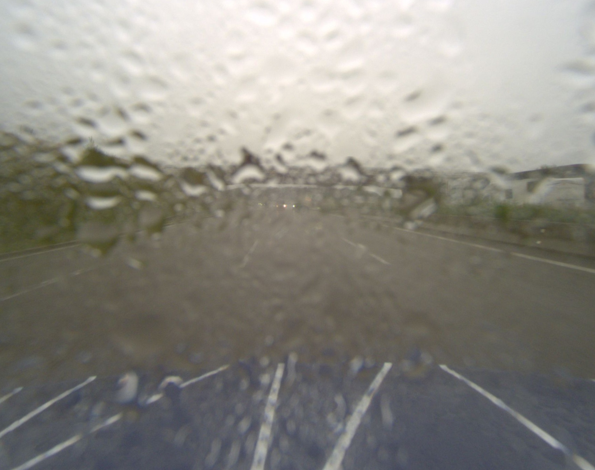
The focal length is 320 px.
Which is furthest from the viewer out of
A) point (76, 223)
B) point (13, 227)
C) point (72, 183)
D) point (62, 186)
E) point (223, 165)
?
point (223, 165)

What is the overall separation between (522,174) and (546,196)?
27.0 ft

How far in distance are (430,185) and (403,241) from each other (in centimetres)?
6016

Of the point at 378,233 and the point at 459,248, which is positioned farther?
the point at 378,233

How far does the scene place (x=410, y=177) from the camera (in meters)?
67.3

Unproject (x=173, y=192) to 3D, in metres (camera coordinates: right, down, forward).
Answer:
(-20.57, -7.13, 50.38)

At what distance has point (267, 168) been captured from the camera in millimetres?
66445

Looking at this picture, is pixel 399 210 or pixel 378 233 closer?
pixel 378 233

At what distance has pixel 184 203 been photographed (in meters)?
48.7

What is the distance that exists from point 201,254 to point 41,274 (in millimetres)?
4291

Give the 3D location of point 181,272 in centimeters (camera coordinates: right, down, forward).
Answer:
(-293, 91, 787)

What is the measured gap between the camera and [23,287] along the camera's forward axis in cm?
665

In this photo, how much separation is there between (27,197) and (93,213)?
15.6ft

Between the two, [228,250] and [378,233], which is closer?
[228,250]

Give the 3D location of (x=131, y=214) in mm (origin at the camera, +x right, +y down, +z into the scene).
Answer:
(-15479, -1878, 28364)

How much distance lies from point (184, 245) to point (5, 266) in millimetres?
5552

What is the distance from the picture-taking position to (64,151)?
32651 mm

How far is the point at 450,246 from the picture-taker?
11.8 m

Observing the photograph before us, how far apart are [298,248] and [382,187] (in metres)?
68.5

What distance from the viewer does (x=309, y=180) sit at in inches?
2668

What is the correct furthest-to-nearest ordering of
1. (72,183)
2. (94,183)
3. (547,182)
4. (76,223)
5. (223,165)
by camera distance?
(223,165), (94,183), (72,183), (76,223), (547,182)

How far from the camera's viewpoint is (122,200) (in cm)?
2974

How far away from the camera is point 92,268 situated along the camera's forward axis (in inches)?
336
